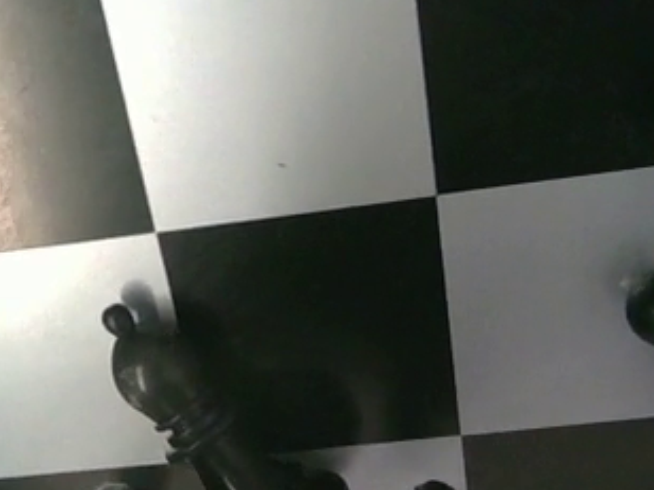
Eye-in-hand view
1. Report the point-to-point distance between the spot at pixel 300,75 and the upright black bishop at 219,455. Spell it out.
Four centimetres.
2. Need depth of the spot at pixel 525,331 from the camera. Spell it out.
Ten centimetres.
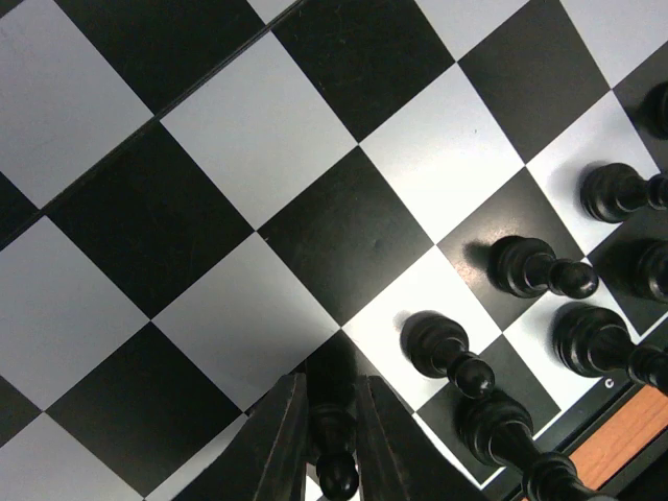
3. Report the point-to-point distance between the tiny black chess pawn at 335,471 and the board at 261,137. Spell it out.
Seven centimetres.
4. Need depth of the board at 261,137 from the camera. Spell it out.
Nine centimetres.
